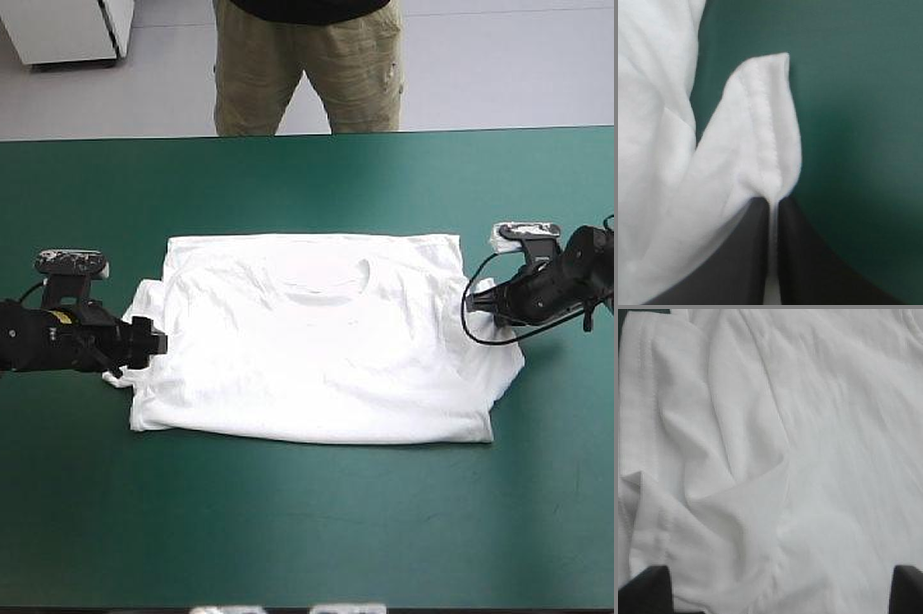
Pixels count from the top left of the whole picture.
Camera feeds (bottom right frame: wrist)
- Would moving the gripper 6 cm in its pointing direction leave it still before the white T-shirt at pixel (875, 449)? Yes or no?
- Yes.
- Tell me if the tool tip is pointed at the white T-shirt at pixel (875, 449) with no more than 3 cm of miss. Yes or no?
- No.
